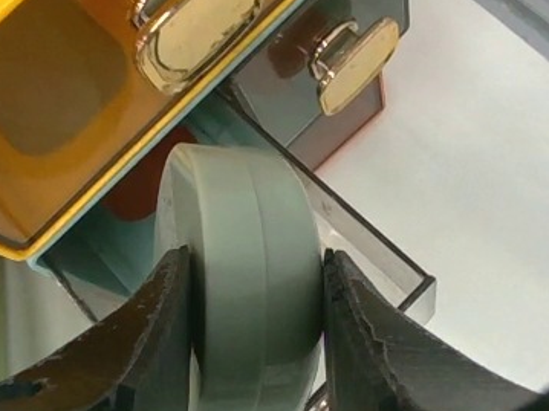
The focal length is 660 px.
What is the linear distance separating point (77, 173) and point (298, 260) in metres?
0.08

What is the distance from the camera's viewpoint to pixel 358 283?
11.9cm

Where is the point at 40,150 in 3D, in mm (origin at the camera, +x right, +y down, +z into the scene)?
(-62, -15, 174)

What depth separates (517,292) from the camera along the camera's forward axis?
31.2 cm

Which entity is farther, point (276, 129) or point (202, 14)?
point (276, 129)

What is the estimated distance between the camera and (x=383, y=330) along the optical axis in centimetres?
9.6

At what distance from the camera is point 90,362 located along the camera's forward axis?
8.4 centimetres

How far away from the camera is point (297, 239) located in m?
0.14

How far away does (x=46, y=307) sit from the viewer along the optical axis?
358 mm

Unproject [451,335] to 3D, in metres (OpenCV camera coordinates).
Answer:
(0.083, 0.061, 0.312)

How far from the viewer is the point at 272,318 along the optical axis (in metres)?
0.13

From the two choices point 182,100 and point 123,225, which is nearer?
point 182,100

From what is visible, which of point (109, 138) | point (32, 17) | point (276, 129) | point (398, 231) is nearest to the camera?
point (32, 17)

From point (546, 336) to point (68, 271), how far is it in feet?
0.70

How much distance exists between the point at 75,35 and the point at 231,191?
0.183ft

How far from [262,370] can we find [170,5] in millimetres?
87

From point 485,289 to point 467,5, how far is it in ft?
0.52

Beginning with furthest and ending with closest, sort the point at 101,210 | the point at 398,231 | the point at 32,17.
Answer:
the point at 398,231
the point at 101,210
the point at 32,17

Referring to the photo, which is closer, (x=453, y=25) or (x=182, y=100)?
(x=182, y=100)

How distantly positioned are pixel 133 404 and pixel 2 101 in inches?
4.26

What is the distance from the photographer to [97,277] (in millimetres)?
240

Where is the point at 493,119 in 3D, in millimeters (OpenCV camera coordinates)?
(112, -44, 340)

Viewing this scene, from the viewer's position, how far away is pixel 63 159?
0.18 meters
